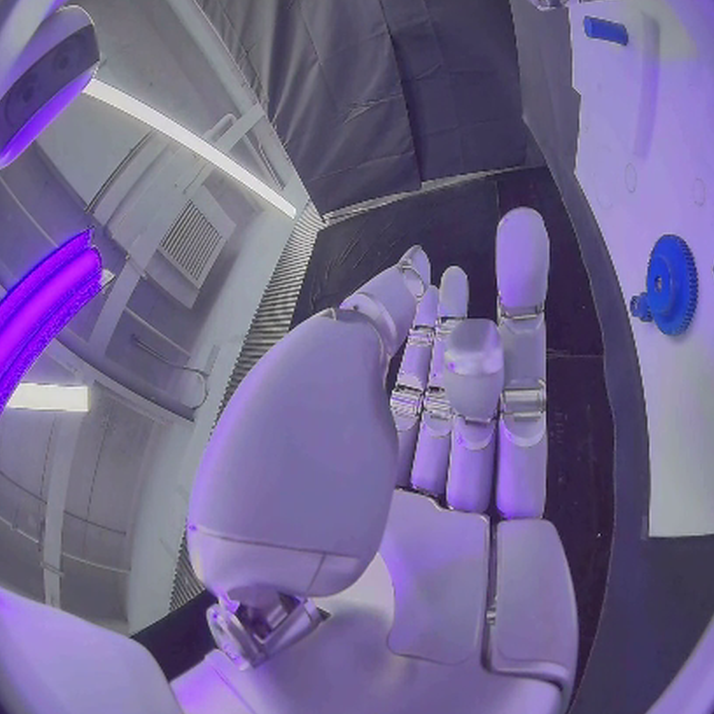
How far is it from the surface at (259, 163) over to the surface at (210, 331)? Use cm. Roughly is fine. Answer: 145 cm
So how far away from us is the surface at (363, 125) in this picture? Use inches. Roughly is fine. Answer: Roughly 37 in.
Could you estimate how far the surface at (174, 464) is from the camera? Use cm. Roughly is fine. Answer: Maybe 141 cm.
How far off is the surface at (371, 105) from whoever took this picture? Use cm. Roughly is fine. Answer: About 85 cm.
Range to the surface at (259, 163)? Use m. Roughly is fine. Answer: Looks like 2.02 m.
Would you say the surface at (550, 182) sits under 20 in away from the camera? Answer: No.
